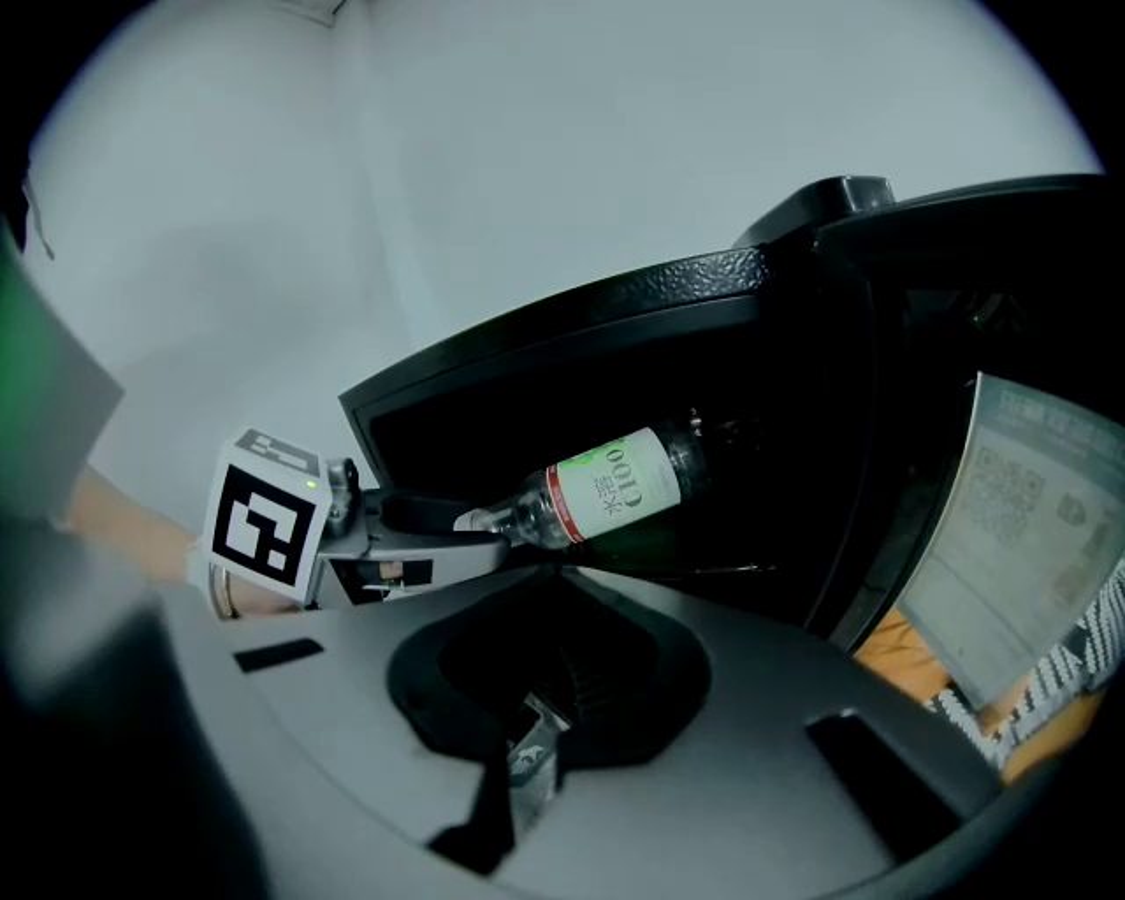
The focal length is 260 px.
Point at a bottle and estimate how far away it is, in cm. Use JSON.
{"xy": [651, 470], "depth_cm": 17.3}
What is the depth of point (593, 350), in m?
0.125
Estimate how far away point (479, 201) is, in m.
0.392
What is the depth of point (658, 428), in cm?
18.2
